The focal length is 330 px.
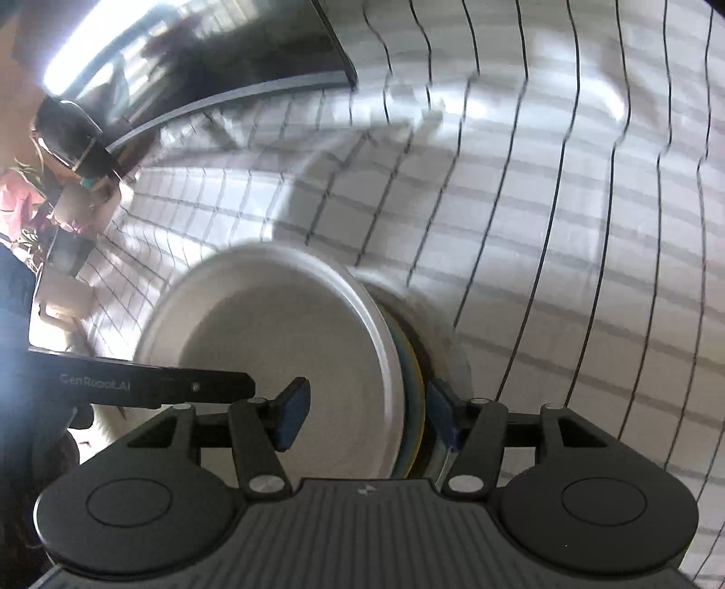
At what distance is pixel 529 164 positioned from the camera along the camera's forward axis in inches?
9.88

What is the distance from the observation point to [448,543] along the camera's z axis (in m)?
0.041

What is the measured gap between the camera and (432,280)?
0.849 feet

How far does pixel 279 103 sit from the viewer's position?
15.10 inches

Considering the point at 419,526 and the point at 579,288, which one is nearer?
the point at 419,526

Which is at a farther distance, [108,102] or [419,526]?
[108,102]

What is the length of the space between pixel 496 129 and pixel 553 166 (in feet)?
0.195

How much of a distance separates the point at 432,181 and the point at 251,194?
174mm

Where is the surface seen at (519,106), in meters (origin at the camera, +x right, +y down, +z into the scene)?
(0.132, -0.167, 0.229)

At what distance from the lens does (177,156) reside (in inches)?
17.41

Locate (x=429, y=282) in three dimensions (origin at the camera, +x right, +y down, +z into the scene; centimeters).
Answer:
(5.1, -1.6, 25.9)

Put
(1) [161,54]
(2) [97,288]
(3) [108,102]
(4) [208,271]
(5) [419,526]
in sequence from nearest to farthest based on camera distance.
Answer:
1. (5) [419,526]
2. (4) [208,271]
3. (1) [161,54]
4. (3) [108,102]
5. (2) [97,288]

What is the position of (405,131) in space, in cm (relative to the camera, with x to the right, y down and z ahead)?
(4.0, -16.5, 29.4)

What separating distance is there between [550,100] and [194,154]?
1.489 ft

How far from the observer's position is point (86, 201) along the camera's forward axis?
2.234 feet

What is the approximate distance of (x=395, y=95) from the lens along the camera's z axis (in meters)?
0.297

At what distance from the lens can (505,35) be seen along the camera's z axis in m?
0.203

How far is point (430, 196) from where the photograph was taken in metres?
0.280

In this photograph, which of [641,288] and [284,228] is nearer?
[641,288]

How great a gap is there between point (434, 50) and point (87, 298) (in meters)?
0.743

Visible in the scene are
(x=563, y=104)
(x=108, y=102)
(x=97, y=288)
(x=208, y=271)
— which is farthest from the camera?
(x=97, y=288)

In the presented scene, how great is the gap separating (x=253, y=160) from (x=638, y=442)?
421 mm

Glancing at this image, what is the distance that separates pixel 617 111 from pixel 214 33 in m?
0.357
